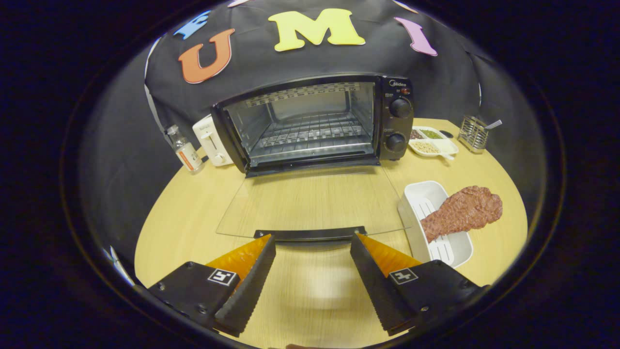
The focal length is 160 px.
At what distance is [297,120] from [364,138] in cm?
22.6

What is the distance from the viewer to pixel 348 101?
1.308 ft

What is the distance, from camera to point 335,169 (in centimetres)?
30.7

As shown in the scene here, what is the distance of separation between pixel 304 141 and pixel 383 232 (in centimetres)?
27.4

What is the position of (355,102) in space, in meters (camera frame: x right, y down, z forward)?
(0.104, -0.220, 0.345)

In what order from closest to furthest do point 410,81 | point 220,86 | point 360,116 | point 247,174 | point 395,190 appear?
point 410,81, point 395,190, point 247,174, point 360,116, point 220,86

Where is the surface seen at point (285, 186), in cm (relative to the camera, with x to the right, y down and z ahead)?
(-5.5, 2.0, 29.4)

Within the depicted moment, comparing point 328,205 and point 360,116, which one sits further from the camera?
point 360,116

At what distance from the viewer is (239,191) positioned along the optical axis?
11.90 inches

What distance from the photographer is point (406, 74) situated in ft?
1.382

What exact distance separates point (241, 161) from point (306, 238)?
0.707 ft

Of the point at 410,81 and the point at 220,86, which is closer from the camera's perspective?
the point at 410,81

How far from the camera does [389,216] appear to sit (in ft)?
0.696

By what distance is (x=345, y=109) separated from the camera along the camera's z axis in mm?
415

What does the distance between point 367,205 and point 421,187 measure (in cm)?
9.2

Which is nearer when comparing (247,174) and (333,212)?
(333,212)

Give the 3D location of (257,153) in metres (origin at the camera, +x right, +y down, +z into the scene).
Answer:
(-0.121, -0.057, 0.313)

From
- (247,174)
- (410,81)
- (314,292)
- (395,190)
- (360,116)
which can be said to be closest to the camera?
(314,292)

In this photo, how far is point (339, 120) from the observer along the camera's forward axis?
40.1cm

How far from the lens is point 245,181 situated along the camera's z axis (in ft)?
1.064

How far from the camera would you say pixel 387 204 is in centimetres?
22.9

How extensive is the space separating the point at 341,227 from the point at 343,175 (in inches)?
4.72

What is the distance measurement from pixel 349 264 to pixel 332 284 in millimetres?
39
